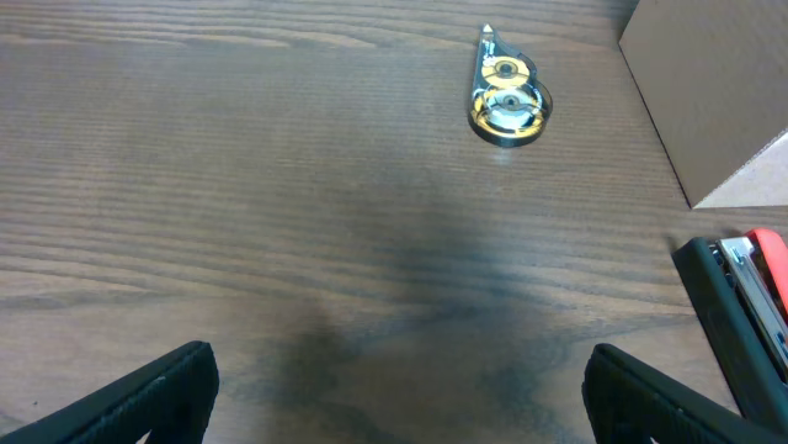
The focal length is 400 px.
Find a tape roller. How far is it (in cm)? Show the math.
Position in the image: (510, 106)
Edges: (473, 82), (548, 94)
Apparent size = √((548 − 473)² + (94 − 82)²) = 76 px
Actual size ≈ 4.5 cm
Distance from the camera = focal length × actual size ÷ apparent size = 400 × 4.5 ÷ 76 = 23.7 cm
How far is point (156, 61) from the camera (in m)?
0.273
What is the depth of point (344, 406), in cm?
16.6
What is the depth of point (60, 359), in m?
0.177
